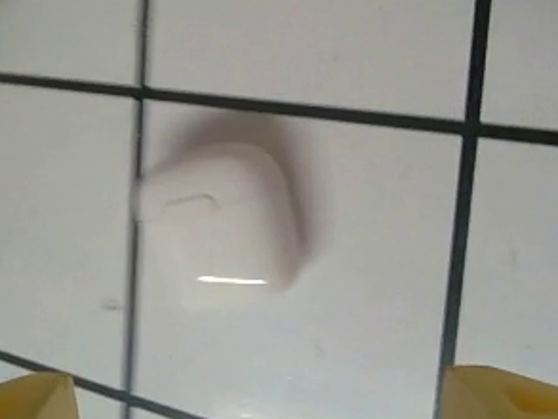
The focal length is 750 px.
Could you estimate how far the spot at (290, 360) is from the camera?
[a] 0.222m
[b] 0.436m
a
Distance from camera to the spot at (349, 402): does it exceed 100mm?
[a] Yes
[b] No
a
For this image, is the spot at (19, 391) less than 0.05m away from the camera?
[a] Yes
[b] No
b
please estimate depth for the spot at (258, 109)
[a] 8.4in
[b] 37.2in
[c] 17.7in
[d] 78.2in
a
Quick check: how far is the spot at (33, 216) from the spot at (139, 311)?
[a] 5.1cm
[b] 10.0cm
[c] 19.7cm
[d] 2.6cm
a
